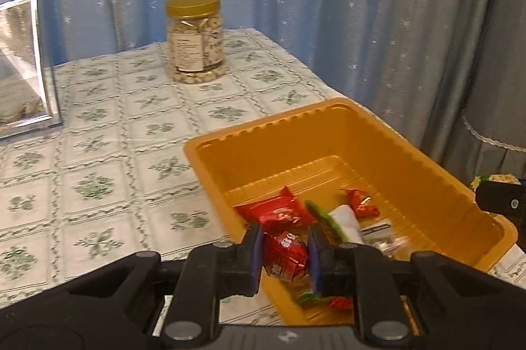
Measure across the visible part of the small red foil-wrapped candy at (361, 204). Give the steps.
Actual span ≈ 3.4 cm
Edge pixels: (353, 189), (369, 217)
Span in the image = √((369 − 353)² + (217 − 189)²) = 32 px
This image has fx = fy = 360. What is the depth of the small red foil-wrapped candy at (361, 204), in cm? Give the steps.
Depth = focal length × actual span / span in the image = 360 × 3.4 / 32 = 38.2 cm
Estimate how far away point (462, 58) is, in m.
1.208
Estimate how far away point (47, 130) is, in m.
0.451
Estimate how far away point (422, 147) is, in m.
1.525
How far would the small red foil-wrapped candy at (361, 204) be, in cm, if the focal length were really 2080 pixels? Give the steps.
Depth = focal length × actual span / span in the image = 2080 × 3.4 / 32 = 221.0 cm
